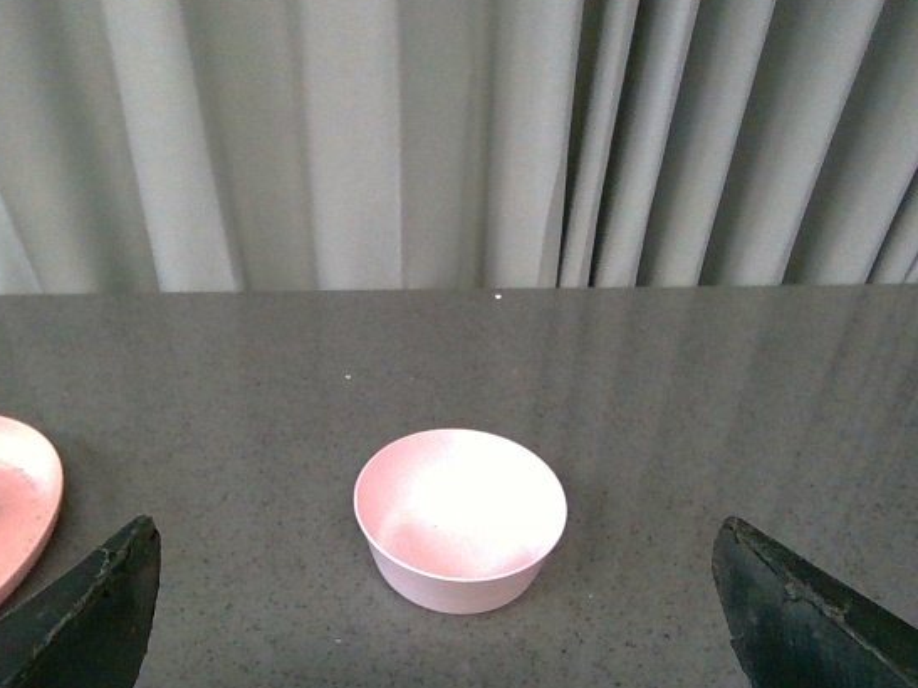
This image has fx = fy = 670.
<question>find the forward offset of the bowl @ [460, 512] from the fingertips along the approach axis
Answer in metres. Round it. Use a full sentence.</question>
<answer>The fingertips would draw level with the bowl @ [460, 512] after a forward move of 0.26 m.</answer>
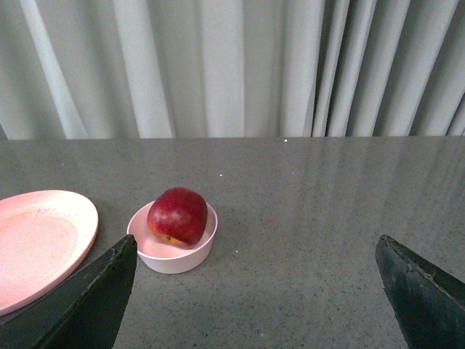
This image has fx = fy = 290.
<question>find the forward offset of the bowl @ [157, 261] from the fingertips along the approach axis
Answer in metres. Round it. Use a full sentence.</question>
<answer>The fingertips would draw level with the bowl @ [157, 261] after a forward move of 0.17 m.</answer>
